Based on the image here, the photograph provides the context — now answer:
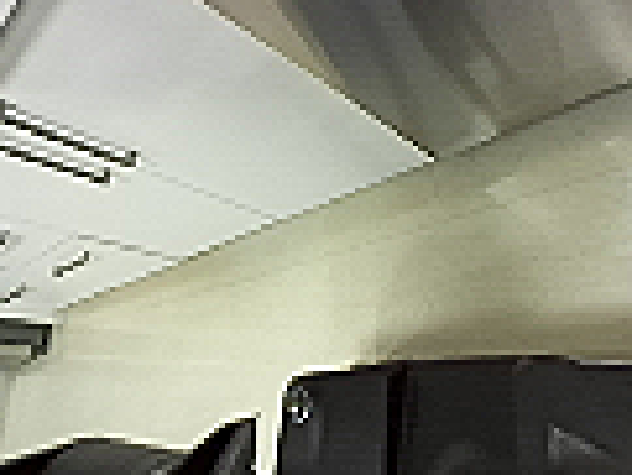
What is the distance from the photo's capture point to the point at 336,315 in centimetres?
117.2

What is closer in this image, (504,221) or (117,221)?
(504,221)

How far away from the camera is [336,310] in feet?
3.861

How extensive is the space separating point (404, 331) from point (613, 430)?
0.540 m

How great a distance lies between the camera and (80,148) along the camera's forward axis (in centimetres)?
88.8

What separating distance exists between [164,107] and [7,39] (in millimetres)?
228

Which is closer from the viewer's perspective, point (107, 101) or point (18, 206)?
point (107, 101)

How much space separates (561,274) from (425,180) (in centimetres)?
37.0

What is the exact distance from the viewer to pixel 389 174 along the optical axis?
3.356ft

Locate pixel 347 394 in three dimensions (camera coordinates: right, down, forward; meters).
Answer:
(0.051, 0.255, 0.766)

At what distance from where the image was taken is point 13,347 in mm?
2344

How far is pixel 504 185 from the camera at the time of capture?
0.935 m

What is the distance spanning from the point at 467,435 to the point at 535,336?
273 millimetres

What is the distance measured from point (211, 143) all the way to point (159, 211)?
374 mm

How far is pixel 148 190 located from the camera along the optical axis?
1094 millimetres

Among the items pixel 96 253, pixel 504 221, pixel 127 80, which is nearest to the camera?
pixel 127 80

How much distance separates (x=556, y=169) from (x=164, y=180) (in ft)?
2.625

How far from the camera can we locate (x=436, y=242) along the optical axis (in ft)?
3.333

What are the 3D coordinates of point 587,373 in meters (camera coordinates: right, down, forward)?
(0.311, 0.156, 0.529)

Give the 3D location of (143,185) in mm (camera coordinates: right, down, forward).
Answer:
(-382, -117, 1065)

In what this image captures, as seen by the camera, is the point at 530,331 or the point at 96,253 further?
the point at 96,253

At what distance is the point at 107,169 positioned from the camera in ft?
3.249

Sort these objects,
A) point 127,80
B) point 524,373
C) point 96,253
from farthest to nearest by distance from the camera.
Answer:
point 96,253, point 127,80, point 524,373
